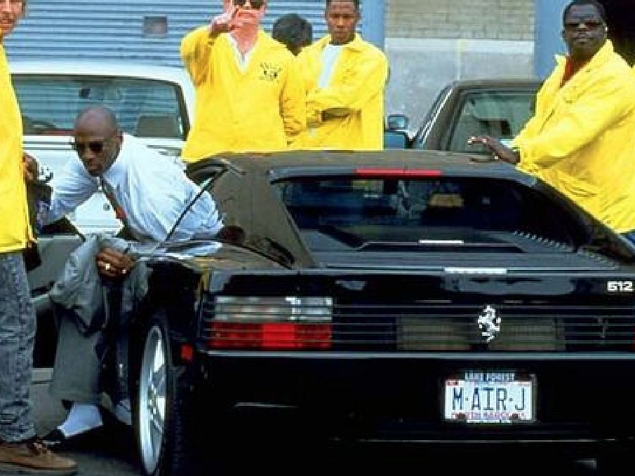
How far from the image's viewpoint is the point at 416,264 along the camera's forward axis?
7944 mm

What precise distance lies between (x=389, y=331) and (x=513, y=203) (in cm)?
118

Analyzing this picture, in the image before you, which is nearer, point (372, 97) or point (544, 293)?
point (544, 293)

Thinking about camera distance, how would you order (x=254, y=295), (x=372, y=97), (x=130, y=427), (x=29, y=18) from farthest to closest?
(x=29, y=18)
(x=372, y=97)
(x=130, y=427)
(x=254, y=295)

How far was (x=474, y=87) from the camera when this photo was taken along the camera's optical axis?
14.1 metres

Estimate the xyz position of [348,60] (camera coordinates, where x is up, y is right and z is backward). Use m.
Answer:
(0.90, 0.16, -12.06)

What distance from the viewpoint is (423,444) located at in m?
7.81

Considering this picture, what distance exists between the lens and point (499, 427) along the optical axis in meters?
7.82

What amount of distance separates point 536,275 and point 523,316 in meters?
0.15

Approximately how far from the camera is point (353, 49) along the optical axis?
12.2m

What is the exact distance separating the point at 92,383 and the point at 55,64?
4.18 metres

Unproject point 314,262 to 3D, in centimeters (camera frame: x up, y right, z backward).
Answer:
(-8, -1, -782)

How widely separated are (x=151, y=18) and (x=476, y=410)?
15.3 m

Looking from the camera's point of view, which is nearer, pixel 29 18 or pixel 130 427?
pixel 130 427

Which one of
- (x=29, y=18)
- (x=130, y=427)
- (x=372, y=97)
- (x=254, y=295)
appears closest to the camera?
(x=254, y=295)

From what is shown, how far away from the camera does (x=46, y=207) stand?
31.0ft

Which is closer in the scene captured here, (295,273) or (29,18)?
(295,273)

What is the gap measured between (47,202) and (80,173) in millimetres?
202

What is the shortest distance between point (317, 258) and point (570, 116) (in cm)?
238

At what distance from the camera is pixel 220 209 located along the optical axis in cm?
876

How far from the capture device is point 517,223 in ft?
28.3

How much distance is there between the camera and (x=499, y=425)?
7.82 meters

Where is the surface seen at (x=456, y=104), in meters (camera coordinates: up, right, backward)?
(0.79, 0.82, -14.03)
